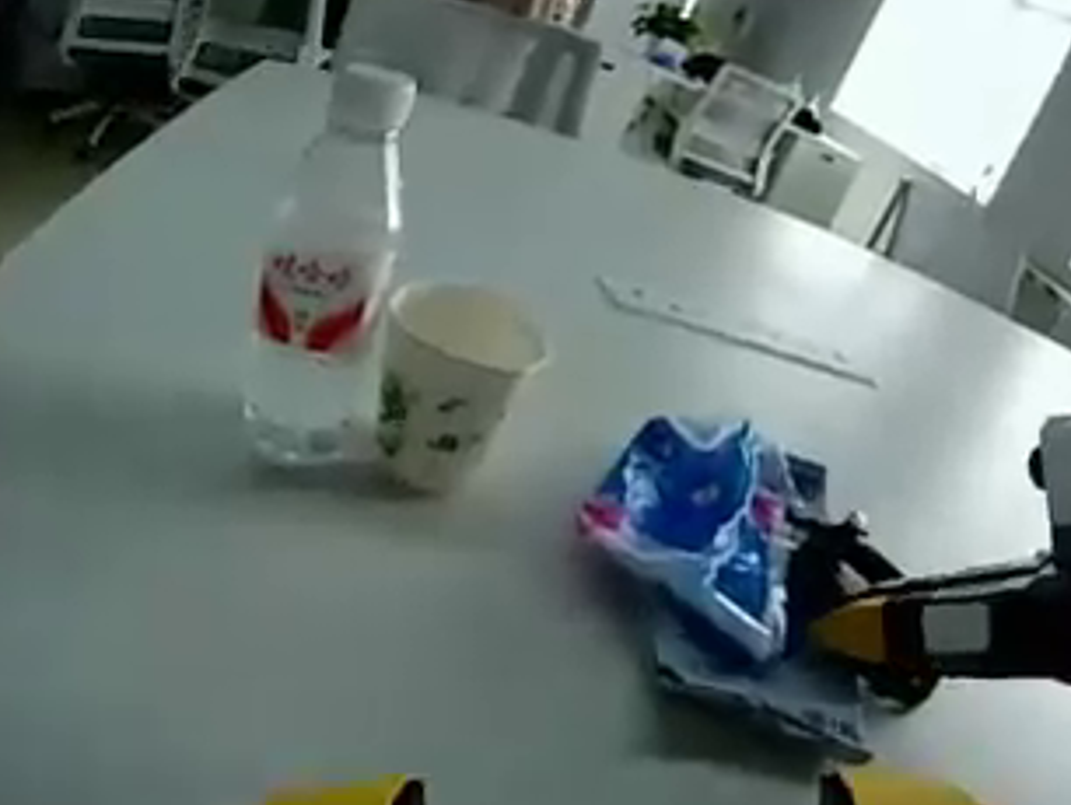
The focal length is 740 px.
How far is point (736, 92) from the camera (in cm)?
306.5
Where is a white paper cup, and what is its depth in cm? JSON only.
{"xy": [449, 383], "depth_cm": 29.4}
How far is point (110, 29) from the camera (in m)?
1.772
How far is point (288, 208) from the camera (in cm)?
24.9
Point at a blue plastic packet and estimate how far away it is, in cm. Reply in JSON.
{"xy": [698, 512], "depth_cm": 36.1}
